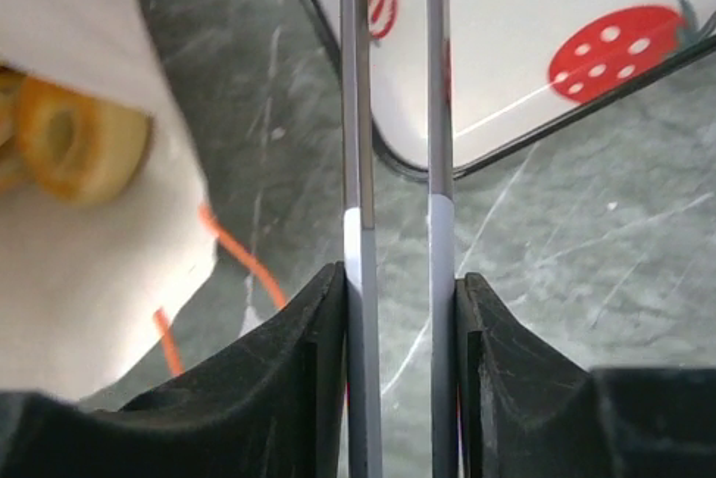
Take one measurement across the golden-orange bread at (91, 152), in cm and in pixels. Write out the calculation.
Actual size: about 7.1 cm
Edges: (18, 129), (137, 167)
Apparent size = sqrt((137 - 18)^2 + (167 - 129)^2) = 125 px
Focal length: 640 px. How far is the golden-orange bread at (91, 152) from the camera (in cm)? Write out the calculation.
Depth = focal length * actual size / apparent size = 640 * 7.1 / 125 = 36.4 cm
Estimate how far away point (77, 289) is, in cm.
35.9
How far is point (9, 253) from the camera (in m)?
0.360
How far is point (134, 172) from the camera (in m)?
0.372
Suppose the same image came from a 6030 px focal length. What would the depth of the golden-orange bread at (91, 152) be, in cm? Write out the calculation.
Depth = focal length * actual size / apparent size = 6030 * 7.1 / 125 = 342.5 cm
